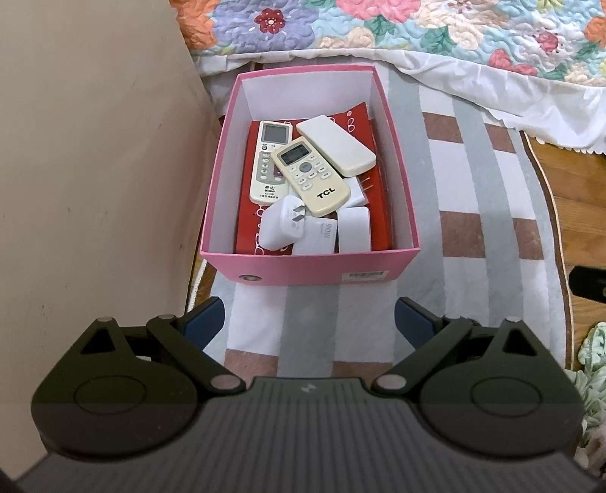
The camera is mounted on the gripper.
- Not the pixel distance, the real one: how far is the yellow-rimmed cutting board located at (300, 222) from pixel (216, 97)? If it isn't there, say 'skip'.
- skip
- Locate a screen and estimate the distance from the camera (cm). If it isn't there, say 'skip'.
- (275, 133), 41.1 cm
- Locate a cream TCL remote with one point. If it isn't there, say 'skip'.
- (311, 176)
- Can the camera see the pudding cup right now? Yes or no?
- no
